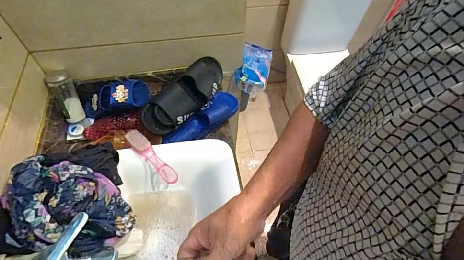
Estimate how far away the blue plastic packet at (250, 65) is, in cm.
104.6
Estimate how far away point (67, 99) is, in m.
0.801
